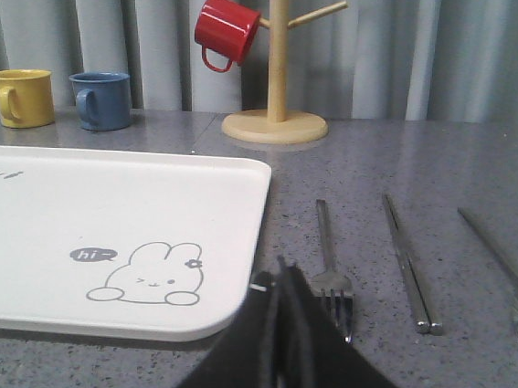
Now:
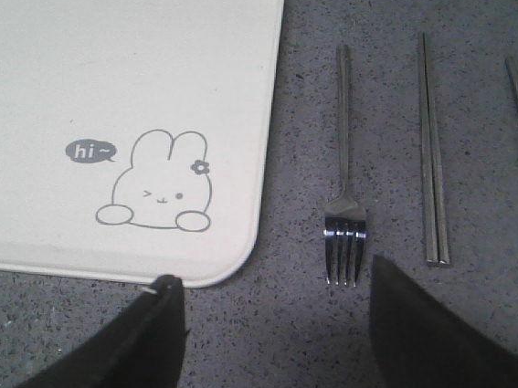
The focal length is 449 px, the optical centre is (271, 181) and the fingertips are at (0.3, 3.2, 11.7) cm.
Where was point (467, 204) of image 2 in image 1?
[449, 291]
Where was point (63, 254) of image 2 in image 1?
[47, 319]
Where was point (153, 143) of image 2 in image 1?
[151, 250]
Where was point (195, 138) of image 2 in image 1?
[191, 247]
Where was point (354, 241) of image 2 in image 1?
[342, 303]
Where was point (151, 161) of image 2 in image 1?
[148, 260]
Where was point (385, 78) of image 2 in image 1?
[358, 218]
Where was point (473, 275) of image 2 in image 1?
[469, 340]
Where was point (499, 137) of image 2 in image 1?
[466, 250]
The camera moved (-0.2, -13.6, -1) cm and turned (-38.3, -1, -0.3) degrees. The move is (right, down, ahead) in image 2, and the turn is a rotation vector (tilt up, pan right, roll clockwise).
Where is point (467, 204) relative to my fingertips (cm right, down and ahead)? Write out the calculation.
In image 1: (449, 291)
Lens distortion: small
Corrected for the turn = (449, 291) rotated by (38.3, 1, 0.3) degrees = (471, -23)
Disparity in y = -23 - 204 = -227 px
Pixels from centre = -23 - 181 = -204 px
Depth = (focal length · move down - pixels from centre · move ahead) / disparity = (449 · (-13.6) - (-204) · (-1)) / (-227) = (-6106.4 - 204) / (-227) = -6310.4 / (-227) = 27.8 cm
Right of the camera = (x - centre x) · depth / focal length = (467 - 271) · 27.8 / 449 = 12.1 cm
Down from the camera = (y - centre y) · depth / focal length = (204 - 181) · 27.8 / 449 = 1.4 cm
From the fingertips = (right, down, depth) - fingertips = (12.1, 1.4, 27.8) - (0.3, 3.2, 11.7) = (11.8, -1.8, 16.1) cm
Between the fingers? no
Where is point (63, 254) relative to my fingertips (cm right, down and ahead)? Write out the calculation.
In image 1: (47, 319)
Lens distortion: small
Corrected for the turn = (47, 319) rotated by (38.3, 1, 0.3) degrees = (51, 6)
Disparity in y = 6 - 254 = -248 px
Pixels from centre = 6 - 181 = -175 px
Depth = (focal length · move down - pixels from centre · move ahead) / disparity = (449 · (-13.6) - (-175) · (-1)) / (-248) = (-6106.4 - 175) / (-248) = -6281.4 / (-248) = 25.3 cm
Right of the camera = (x - centre x) · depth / focal length = (63 - 271) · 25.3 / 449 = -11.7 cm
Down from the camera = (y - centre y) · depth / focal length = (254 - 181) · 25.3 / 449 = 4.1 cm
From the fingertips = (right, down, depth) - fingertips = (-11.7, 4.1, 25.3) - (0.3, 3.2, 11.7) = (-12.0, 0.9, 13.6) cm
Between the fingers? no
